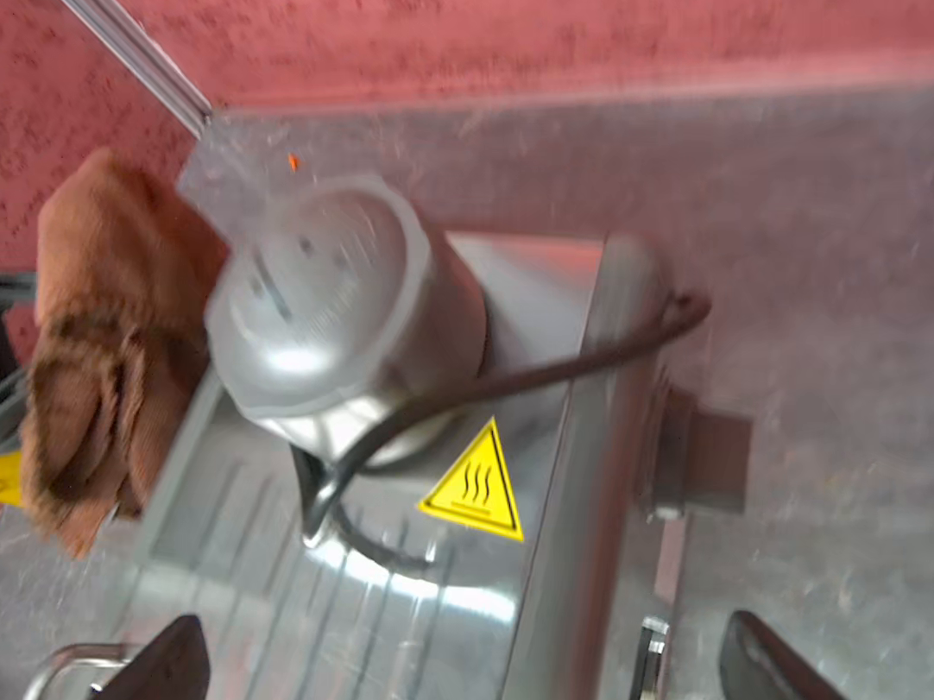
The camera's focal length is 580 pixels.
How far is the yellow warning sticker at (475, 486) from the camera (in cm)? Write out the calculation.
Physical size ≈ 2.6 cm
Endpoints: (424, 499), (509, 478)
Apparent size = √((509 - 424)² + (499 - 478)²) = 88 px
Depth = focal length · physical size / apparent size = 580 · 2.6 / 88 = 17.1 cm
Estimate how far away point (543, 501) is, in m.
0.160
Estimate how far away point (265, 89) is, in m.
0.793
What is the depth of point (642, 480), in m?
0.178
